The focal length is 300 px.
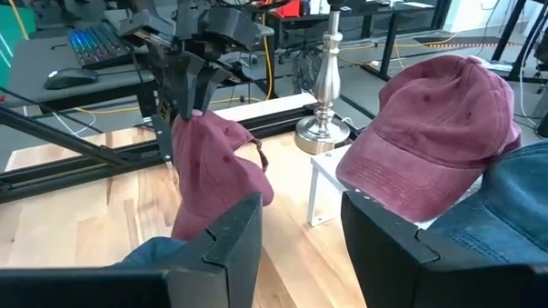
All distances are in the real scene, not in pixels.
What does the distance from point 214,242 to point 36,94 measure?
36.57 inches

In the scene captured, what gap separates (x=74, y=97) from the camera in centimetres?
79.6

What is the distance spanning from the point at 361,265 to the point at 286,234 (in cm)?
40.9

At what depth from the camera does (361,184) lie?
1.103 ft

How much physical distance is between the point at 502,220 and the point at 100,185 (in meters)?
0.636

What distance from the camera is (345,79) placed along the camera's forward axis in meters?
3.275

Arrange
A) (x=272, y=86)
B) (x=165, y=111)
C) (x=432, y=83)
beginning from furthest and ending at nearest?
(x=272, y=86) → (x=165, y=111) → (x=432, y=83)

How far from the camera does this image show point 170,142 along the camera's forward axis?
0.655 metres

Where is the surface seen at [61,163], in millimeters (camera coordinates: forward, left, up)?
(609, 440, -19)

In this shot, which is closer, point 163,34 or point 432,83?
point 163,34

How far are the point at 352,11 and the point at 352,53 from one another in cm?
152.2

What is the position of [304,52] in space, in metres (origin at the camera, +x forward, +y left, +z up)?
(2.328, -0.247, 0.810)

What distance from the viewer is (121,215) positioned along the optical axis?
51.5 cm

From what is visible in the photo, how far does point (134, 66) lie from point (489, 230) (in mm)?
972

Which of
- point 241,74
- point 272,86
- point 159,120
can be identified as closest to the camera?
point 241,74

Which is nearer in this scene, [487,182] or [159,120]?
[487,182]

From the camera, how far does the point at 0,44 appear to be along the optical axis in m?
2.464

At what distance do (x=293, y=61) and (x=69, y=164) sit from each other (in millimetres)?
1938

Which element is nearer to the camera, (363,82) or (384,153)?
(384,153)

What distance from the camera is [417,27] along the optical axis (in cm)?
428.7

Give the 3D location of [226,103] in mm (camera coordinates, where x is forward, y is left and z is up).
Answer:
(2757, 440, 477)

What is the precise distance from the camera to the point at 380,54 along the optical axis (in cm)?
385.7

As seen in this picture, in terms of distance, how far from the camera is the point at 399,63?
356.0 centimetres
